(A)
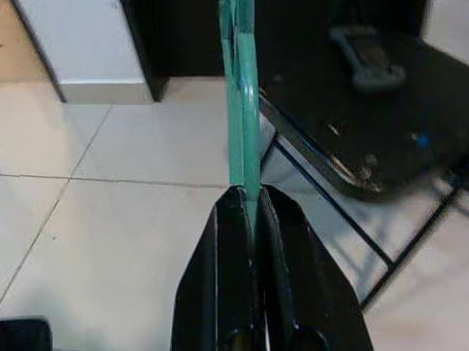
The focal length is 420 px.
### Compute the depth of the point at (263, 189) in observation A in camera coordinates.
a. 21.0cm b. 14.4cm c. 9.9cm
c

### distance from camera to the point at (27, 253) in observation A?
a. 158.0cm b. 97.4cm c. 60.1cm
b

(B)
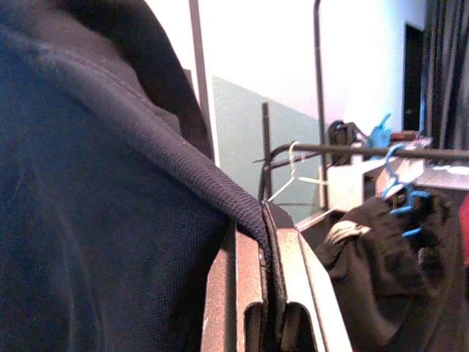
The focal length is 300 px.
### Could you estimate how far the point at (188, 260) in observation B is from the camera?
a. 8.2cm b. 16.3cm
a

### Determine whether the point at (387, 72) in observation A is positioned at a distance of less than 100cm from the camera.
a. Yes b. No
a

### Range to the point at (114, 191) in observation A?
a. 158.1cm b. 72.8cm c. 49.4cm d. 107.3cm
d

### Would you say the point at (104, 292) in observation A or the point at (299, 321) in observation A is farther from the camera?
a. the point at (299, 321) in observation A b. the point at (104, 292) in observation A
b

